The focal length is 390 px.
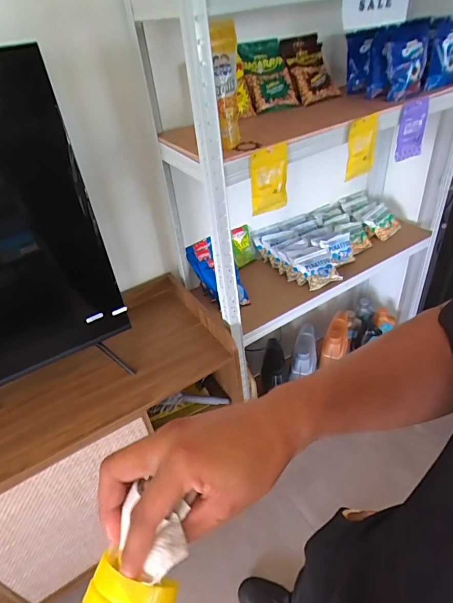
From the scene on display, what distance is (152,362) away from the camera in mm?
1025

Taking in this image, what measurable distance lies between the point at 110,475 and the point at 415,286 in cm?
160.3

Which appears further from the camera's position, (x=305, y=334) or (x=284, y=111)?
(x=305, y=334)

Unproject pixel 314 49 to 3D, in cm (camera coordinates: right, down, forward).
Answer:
(26.3, -75.1, 115.0)

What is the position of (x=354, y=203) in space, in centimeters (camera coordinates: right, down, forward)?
(51.3, -39.0, 154.6)

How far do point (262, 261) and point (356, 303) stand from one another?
50.7 cm

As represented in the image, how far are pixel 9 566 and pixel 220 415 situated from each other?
39.84 inches

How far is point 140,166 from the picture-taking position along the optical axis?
982 mm

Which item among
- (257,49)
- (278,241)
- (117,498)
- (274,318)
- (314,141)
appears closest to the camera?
(117,498)

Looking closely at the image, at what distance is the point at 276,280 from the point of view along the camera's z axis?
1493 millimetres

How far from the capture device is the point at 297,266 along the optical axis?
1428 millimetres

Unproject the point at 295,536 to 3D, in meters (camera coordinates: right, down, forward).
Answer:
(0.226, 0.765, 1.260)

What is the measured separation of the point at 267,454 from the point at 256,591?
116.2cm

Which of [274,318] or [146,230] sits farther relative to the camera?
[274,318]

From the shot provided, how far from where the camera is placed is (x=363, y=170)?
3.415 ft

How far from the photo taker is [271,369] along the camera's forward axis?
5.666ft

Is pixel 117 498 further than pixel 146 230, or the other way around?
pixel 146 230

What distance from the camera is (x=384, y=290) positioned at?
1.586 m

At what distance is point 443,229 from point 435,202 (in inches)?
5.12

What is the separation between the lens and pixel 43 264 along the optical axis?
7.173 ft

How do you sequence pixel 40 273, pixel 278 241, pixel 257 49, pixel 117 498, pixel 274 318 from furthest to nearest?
pixel 40 273
pixel 274 318
pixel 278 241
pixel 257 49
pixel 117 498

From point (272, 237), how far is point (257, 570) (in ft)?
3.556

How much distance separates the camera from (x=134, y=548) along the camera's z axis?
0.250 meters
